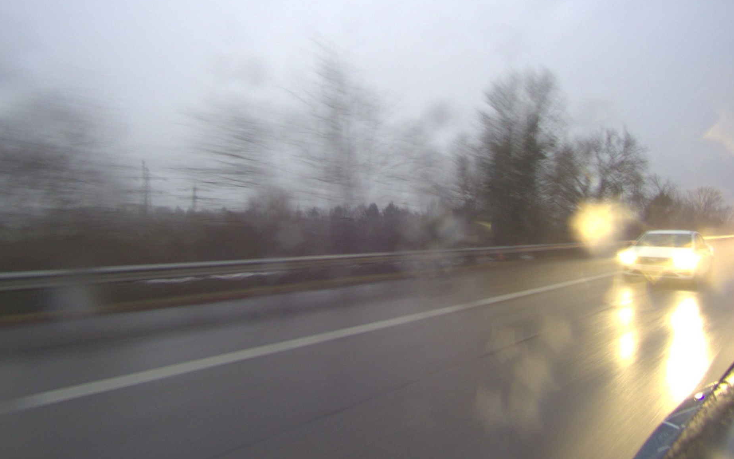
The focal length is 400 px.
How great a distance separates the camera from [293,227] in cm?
1336

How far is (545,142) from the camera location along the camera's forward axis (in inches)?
957

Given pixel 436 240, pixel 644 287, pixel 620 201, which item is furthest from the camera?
pixel 620 201

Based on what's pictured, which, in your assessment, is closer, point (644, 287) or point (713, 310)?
point (713, 310)

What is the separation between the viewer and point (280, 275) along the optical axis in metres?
14.1

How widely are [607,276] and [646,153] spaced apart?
105 feet

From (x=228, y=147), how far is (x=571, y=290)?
37.1 ft

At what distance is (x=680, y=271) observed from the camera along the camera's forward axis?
1097 cm

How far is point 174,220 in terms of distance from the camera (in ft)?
47.0

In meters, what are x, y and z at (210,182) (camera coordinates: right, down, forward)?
(-4.84, -1.39, 12.06)

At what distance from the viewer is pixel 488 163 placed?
2496 centimetres

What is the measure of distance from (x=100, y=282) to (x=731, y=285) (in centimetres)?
1499

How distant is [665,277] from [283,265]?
1051 centimetres

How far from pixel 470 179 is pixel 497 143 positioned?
260 centimetres

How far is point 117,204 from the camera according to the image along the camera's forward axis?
12.7 meters

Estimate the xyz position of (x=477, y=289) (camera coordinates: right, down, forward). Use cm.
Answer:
(270, 142, 981)

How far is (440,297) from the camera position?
752 inches

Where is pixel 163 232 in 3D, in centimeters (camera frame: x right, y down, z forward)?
(-739, 12, 1414)

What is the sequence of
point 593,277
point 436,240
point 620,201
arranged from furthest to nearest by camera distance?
point 620,201 → point 436,240 → point 593,277

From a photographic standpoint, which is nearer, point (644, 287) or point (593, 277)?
point (644, 287)

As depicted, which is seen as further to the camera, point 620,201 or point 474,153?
point 620,201

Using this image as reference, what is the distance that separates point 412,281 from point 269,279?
485 centimetres

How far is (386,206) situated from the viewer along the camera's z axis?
16.4 metres
